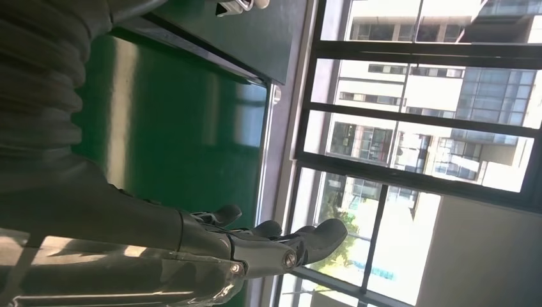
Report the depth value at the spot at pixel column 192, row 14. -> 45.2 cm
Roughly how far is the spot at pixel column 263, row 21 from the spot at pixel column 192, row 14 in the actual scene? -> 29.0 cm
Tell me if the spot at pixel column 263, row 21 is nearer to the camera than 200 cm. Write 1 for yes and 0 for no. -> 1
